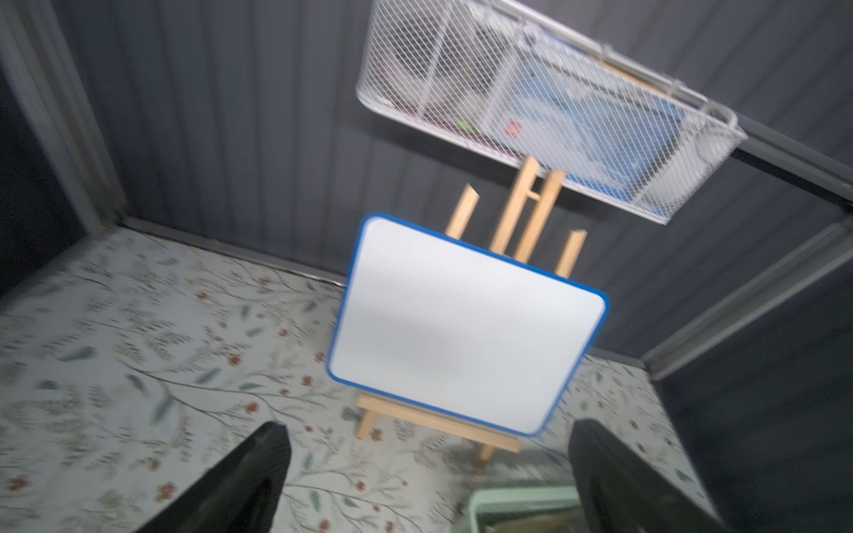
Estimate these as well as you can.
1. Horizontal alignment with the whiteboard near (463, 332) requires moving which way, left or right?
(A) right
(B) left
A
2. Is the basket near (475, 71) on the left or right of the gripper as seen in the photo?
(A) left
(B) right
B
3. In this wrist-cam shot, should you move up or down to point straight at the basket near (475, 71)?
(A) up
(B) down
A
4. After going 31 centimetres forward, am I still short of the whiteboard?
(A) Yes
(B) No
B
5. Gripper needs to go left or right to reach the wooden easel leg near (368, 419)?
(A) right
(B) left
B
